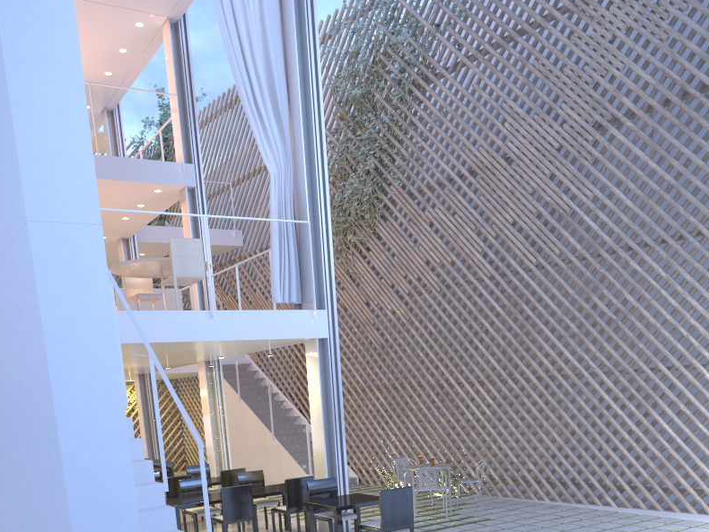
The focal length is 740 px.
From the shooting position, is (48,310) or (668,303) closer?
(48,310)

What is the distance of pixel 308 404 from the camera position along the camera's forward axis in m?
7.81

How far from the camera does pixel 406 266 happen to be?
668 cm

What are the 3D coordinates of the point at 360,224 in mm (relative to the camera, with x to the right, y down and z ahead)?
(50, -328, 7230)

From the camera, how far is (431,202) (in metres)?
8.61

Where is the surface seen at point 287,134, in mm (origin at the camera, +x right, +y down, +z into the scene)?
(-395, -711, 4894)

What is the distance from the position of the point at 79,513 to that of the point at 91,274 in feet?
2.13

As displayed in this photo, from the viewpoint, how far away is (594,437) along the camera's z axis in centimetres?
509

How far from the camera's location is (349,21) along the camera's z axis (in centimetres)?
745

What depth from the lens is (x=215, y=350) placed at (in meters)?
5.04

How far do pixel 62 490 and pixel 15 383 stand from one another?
62 cm

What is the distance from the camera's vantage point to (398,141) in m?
6.94

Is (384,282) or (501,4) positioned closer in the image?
(501,4)

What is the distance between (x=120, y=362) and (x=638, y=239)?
446 cm

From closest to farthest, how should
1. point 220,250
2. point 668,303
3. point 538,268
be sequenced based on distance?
point 668,303
point 538,268
point 220,250

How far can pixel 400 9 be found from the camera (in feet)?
23.0

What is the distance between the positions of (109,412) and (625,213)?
399cm

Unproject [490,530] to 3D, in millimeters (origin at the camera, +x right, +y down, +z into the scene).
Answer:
(842, 1534, 4294)

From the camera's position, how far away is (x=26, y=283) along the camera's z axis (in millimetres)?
2139

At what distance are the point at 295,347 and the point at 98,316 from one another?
19.3 ft

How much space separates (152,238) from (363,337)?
8.64ft

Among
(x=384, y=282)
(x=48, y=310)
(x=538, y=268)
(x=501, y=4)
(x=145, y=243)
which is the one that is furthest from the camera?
(x=145, y=243)

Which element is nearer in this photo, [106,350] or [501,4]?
[106,350]
